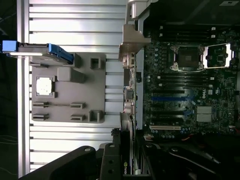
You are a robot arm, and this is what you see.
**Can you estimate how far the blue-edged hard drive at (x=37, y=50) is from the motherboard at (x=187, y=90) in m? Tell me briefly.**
The distance is about 0.384 meters.

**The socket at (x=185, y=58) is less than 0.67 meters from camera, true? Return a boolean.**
true

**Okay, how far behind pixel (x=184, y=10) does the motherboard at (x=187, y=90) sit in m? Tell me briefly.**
About 0.079 meters further away.

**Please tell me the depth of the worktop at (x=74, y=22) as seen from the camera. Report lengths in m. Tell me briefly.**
I'd estimate 0.434 meters.

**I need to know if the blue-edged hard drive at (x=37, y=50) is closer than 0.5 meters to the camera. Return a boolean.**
true

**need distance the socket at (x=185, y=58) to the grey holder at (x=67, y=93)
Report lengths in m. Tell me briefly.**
I get 0.353 meters.

